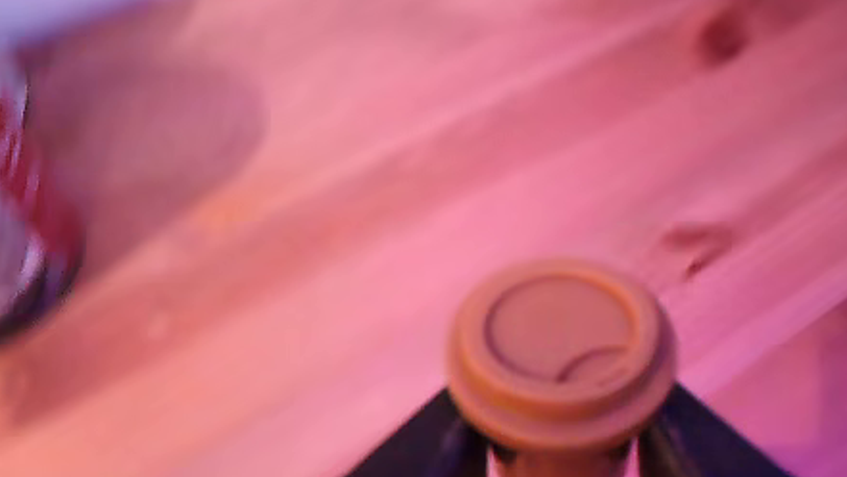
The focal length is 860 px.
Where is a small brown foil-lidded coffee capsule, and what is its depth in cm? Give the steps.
Location: (561, 349)
Endpoints: (455, 326), (642, 428)
Apparent span = √((642 - 455)² + (428 - 326)²) = 213 px
Real span ≈ 2.5 cm
Depth = focal length × real span / apparent span = 860 × 2.5 / 213 = 10.1 cm
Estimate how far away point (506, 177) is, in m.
0.409
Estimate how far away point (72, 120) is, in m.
0.433
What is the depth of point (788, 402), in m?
0.336
